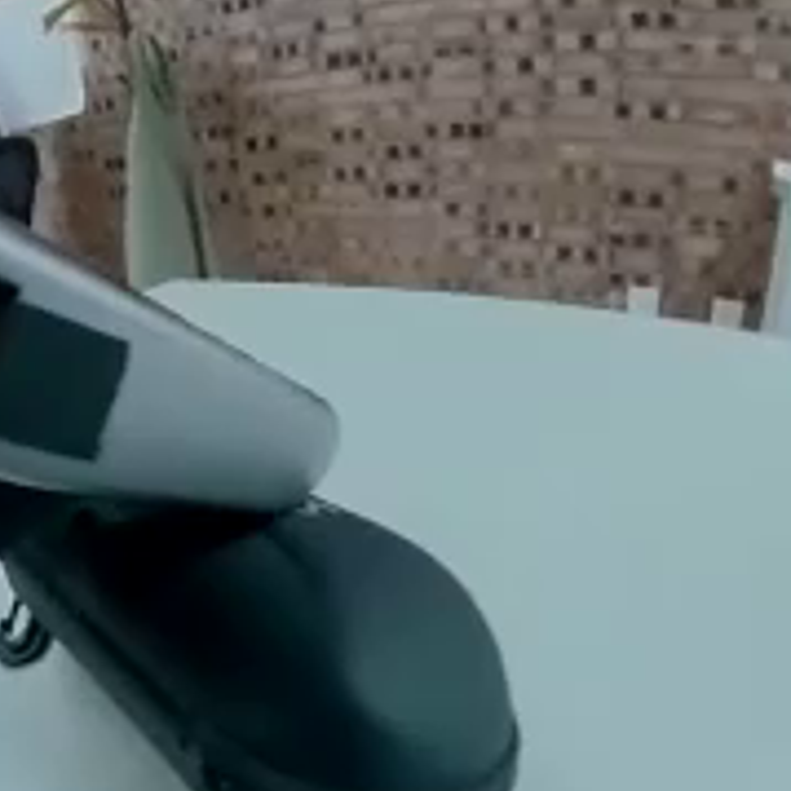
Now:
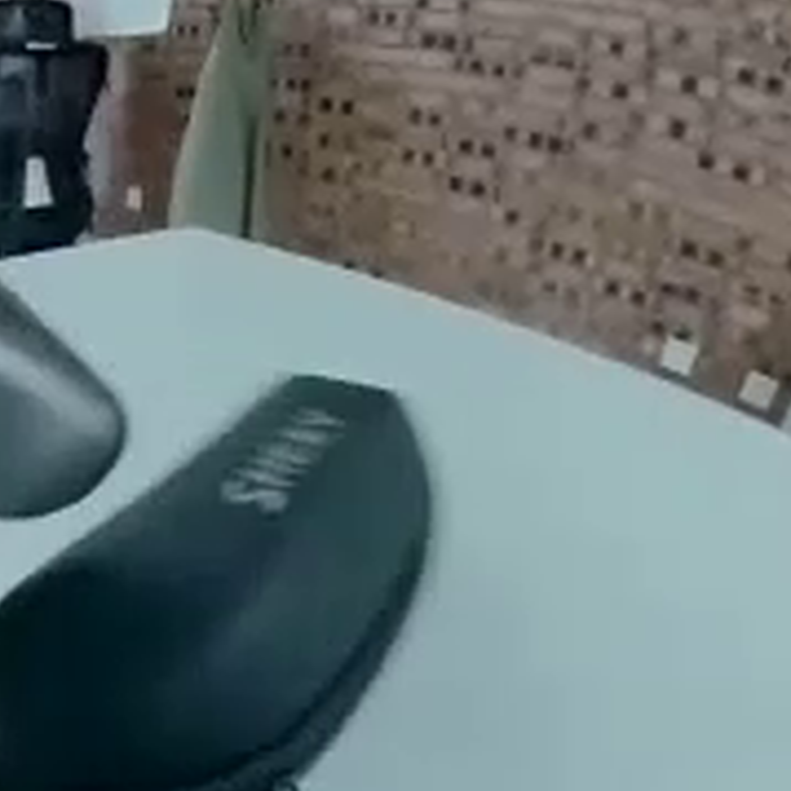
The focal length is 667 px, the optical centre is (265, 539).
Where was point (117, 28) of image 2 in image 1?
[38, 118]
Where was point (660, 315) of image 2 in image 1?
[616, 268]
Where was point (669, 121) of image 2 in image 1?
[578, 80]
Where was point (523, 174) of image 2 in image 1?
[454, 165]
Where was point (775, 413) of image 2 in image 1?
[750, 325]
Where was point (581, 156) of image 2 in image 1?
[504, 135]
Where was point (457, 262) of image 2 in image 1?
[412, 265]
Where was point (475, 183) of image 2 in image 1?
[410, 185]
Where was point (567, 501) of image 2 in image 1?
[581, 434]
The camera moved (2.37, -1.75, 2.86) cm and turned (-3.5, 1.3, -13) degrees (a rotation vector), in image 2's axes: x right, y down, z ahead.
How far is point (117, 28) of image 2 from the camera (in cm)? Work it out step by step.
Same point in image 1: (38, 118)
Lens distortion: too large to triangulate
Depth ~ 191.5 cm
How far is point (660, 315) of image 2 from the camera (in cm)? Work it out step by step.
Same point in image 1: (616, 268)
Lens distortion: too large to triangulate
Depth ~ 170.2 cm
